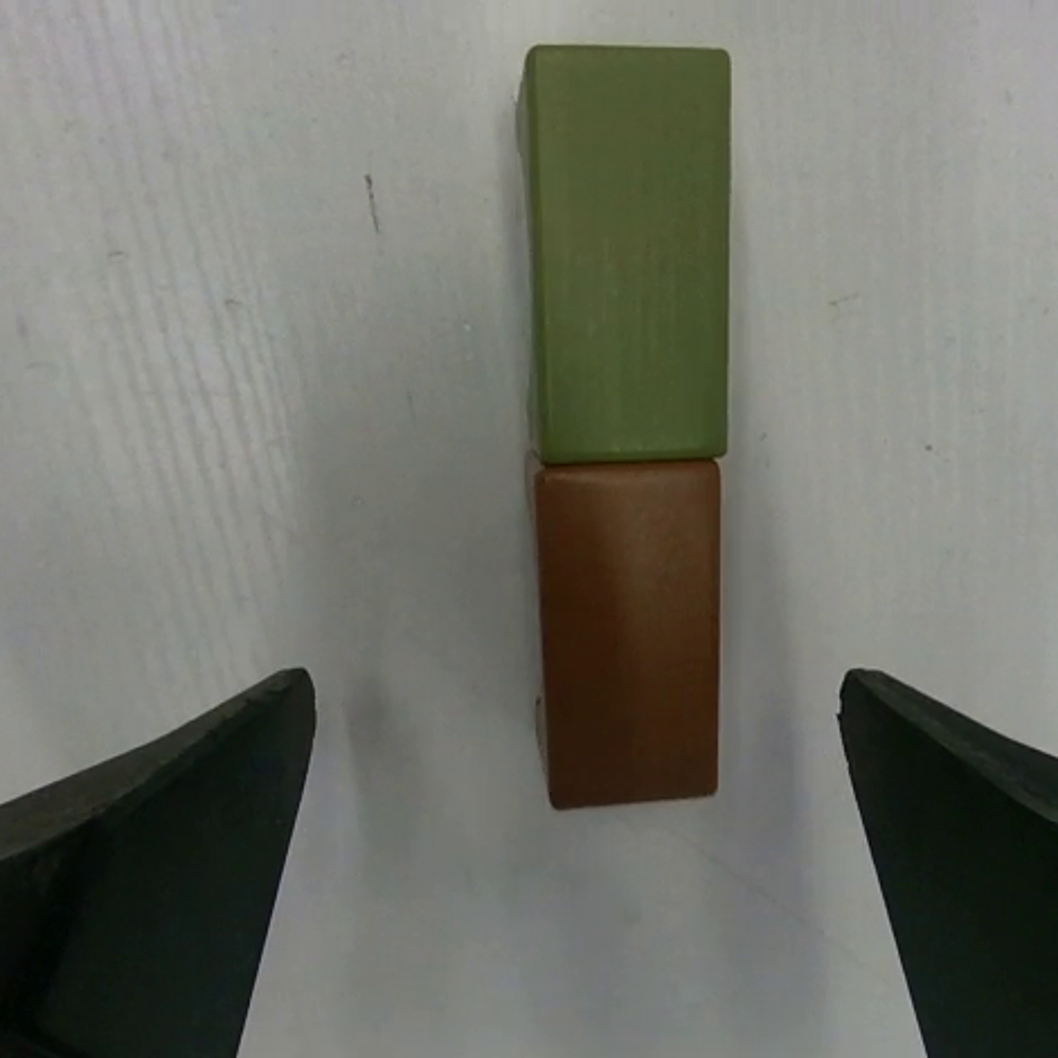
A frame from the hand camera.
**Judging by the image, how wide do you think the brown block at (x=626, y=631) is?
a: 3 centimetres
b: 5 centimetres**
a

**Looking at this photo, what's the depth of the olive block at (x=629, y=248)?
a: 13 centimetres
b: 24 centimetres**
a

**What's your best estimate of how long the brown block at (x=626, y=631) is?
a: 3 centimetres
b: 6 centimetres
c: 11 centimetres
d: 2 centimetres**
b

